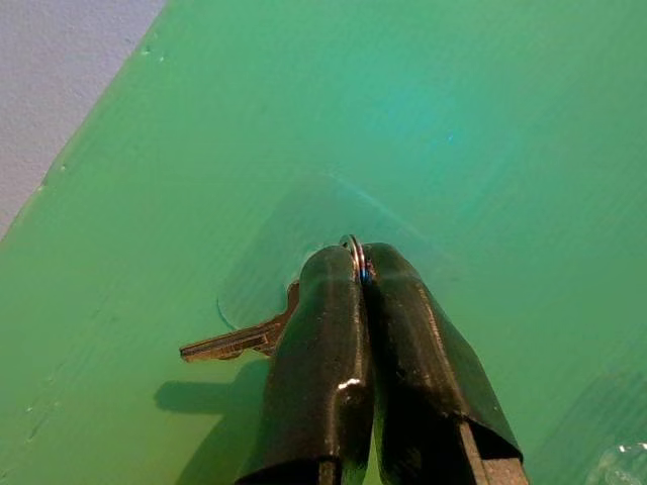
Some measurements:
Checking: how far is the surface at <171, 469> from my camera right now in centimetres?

about 11.4 centimetres

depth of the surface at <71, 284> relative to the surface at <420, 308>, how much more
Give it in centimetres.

about 5.3 centimetres

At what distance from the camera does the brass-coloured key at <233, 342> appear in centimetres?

about 11.2 centimetres

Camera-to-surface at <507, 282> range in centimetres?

about 11.5 centimetres

